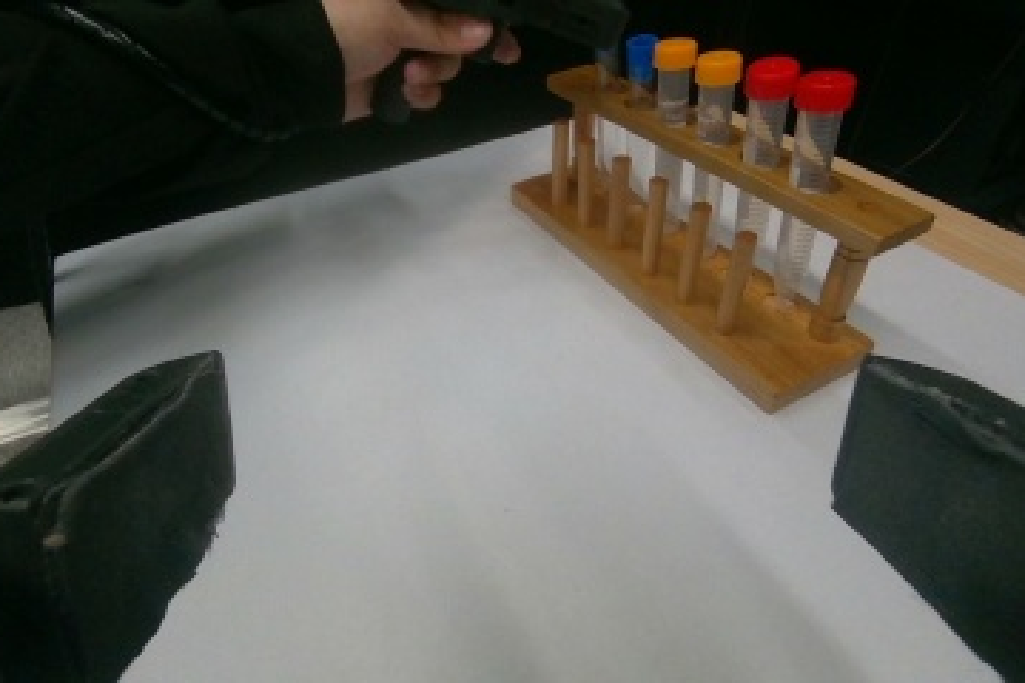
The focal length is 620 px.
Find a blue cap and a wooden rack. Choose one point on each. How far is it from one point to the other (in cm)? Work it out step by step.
Blue cap: at (644, 41), depth ≈ 33.4 cm
Wooden rack: at (781, 348), depth ≈ 30.1 cm
Difference across the image ≈ 17.6 cm
Depth difference = 33.4 − 30.1 = 3.3 cm
Total distance = √(difference across the image² + depth difference²) = √(17.6² + 3.3²) = 17.9 cm
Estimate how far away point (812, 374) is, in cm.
28.7
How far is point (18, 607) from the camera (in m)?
0.06
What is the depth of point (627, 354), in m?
0.33
